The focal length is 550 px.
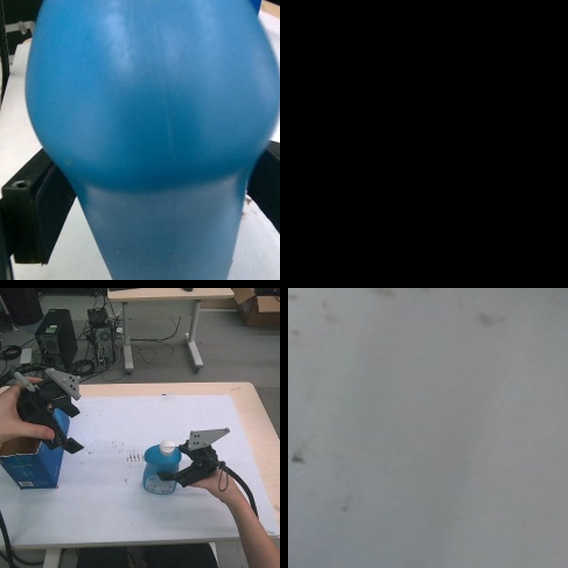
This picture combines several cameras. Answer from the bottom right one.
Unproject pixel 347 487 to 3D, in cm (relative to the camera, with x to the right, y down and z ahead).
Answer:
(-4.8, 3.6, 34.9)

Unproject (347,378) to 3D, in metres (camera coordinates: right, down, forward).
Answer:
(-0.049, -0.032, 0.353)

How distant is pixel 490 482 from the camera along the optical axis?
340 millimetres

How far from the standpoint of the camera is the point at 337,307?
1.167 feet

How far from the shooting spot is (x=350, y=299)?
13.99 inches

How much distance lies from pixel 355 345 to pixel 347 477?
8.3cm

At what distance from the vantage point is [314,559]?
348 millimetres

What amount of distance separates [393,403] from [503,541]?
10.7cm

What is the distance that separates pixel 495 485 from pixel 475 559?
45mm

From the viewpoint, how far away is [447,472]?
343 millimetres

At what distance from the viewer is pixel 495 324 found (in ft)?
1.13

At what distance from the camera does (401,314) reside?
0.35 meters

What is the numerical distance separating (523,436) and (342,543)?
0.417 feet

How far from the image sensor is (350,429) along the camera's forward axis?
35.1 centimetres

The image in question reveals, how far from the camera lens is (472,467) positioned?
0.34 m

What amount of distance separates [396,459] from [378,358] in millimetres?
65

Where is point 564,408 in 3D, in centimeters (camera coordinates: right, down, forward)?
(8.5, -1.2, 33.8)

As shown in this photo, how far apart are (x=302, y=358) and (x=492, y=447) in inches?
5.23
